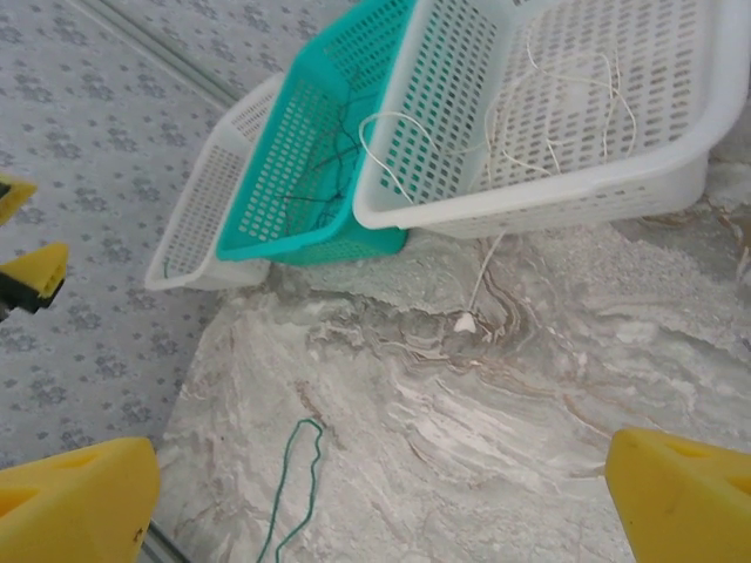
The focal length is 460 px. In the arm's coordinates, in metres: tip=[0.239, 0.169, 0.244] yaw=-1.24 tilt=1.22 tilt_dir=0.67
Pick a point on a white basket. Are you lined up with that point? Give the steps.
White basket: at (684, 49)
Going straight down, the gripper lands at: (698, 549)
Offset right in the image ≈ 0.120 m, after correcting for the viewing angle (in raw pixels, the point is left of the landing spot)
Offset up in the image ≈ 0.311 m
Image right, in the arm's axes = (cos(yaw), sin(yaw)) = (cos(-1.24), sin(-1.24)) = (0.325, -0.946)
Image up, in the arm's axes = (-sin(yaw), cos(yaw)) = (0.946, 0.325)
Move = offset right × image right + offset up × image up = 0.120 × (0.325, -0.946) + 0.311 × (0.946, 0.325) = (0.333, -0.012) m
Goal = tip + move = (0.239, 0.169) + (0.333, -0.012) = (0.572, 0.157) m
Distance to move = √(0.333² + (-0.012)²) = 0.333 m
Lined up (within 0.02 m)? 0.333 ≥ 0.02, so no
